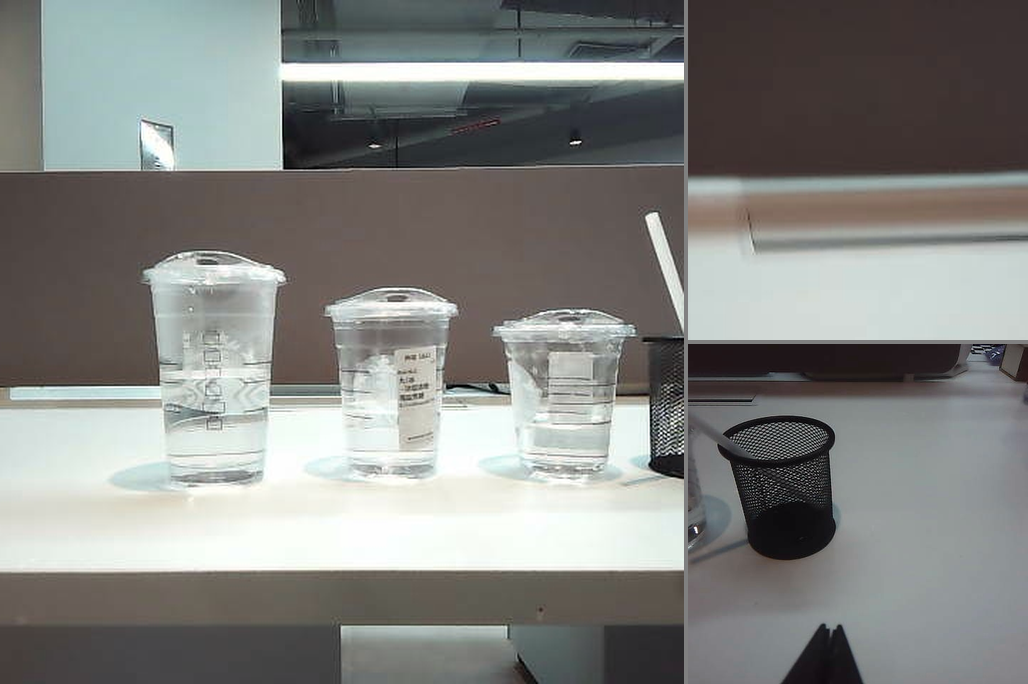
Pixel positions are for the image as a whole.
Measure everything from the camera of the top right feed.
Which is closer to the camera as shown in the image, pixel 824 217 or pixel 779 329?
pixel 779 329

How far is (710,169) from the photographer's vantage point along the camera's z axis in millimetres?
813

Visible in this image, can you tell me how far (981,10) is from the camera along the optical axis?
79.4 centimetres

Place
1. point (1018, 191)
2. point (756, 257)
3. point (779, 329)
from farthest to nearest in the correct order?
1. point (1018, 191)
2. point (756, 257)
3. point (779, 329)

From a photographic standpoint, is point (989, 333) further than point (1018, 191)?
No

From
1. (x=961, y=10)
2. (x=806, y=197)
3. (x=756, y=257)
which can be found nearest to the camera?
(x=756, y=257)

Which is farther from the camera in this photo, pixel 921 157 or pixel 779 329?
pixel 921 157

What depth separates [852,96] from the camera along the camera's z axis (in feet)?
2.656

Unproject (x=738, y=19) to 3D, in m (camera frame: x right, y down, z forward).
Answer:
(-0.132, -0.166, 0.736)

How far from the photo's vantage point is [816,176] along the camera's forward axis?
33.44 inches

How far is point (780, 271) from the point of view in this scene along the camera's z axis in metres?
0.692

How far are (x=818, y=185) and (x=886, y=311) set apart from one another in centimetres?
27.3

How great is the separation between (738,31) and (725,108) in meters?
0.094

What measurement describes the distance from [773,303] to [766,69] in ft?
0.920

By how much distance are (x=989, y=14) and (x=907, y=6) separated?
0.096 meters

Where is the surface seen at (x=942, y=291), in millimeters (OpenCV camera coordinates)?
(85, 123, 688)

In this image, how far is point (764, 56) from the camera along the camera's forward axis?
2.502ft

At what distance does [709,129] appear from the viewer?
2.588 feet

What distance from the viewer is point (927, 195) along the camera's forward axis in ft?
2.885

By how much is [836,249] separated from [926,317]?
0.139m

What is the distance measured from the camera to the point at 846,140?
836 mm

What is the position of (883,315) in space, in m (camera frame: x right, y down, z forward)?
(0.025, 0.140, 0.641)

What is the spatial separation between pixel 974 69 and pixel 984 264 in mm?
237
